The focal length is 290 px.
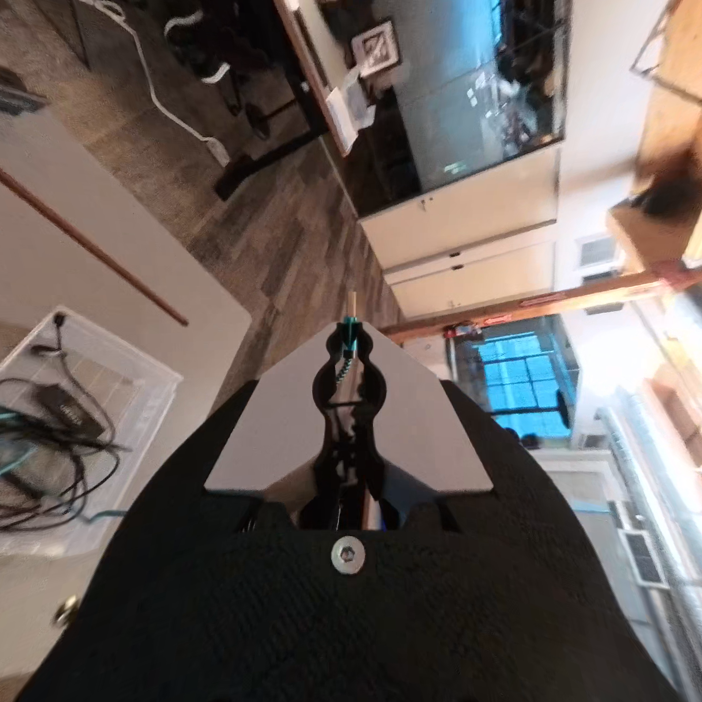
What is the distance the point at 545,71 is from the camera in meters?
2.78

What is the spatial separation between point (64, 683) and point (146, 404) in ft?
2.01

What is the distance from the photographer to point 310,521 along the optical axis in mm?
1706

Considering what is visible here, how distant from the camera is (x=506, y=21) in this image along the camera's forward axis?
2.57m

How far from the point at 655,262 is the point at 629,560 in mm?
4423

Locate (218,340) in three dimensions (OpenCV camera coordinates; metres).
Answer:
(-0.350, -0.029, 0.780)

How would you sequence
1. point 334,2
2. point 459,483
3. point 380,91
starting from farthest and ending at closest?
1. point 380,91
2. point 334,2
3. point 459,483

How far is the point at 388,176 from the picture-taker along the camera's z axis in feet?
12.06

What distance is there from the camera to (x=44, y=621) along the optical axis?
423 mm

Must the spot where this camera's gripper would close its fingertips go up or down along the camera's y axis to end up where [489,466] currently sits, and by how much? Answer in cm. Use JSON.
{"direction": "down", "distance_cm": 4.0}

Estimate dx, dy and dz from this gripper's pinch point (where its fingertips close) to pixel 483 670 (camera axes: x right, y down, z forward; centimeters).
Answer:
(1.8, 5.6, -11.4)

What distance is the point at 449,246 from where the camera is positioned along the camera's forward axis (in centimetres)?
429.0

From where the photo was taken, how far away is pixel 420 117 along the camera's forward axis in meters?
3.15

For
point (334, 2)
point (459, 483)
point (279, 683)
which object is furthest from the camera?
point (334, 2)

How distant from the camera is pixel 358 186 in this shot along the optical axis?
382.8 cm

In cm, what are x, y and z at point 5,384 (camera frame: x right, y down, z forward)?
(-50.1, 4.8, 42.7)

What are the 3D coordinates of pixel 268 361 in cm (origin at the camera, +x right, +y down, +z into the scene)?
(-55.9, 7.0, 198.7)

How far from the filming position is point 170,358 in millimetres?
656

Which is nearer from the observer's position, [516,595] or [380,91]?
[516,595]

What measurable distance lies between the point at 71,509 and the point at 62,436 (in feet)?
0.37

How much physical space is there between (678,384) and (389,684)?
570.3cm

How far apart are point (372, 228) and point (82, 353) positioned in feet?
13.70

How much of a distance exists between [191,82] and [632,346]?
5.25 meters

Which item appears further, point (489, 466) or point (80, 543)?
point (80, 543)

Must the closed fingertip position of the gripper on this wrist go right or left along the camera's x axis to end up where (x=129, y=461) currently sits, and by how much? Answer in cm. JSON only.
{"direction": "left", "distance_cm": 35.9}

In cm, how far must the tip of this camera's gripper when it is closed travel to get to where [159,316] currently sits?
65.4

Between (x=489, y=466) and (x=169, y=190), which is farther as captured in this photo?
(x=169, y=190)
